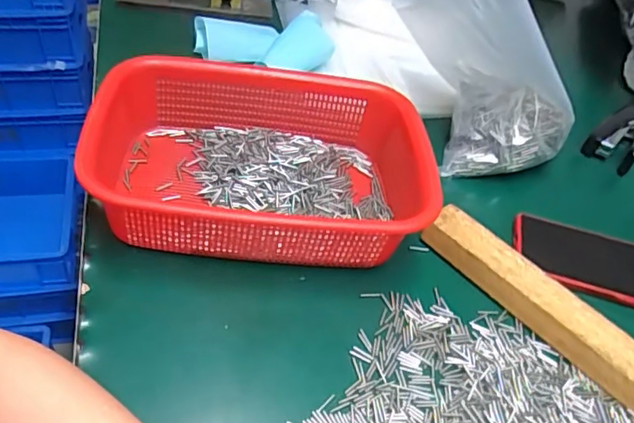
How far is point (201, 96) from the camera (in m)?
0.430
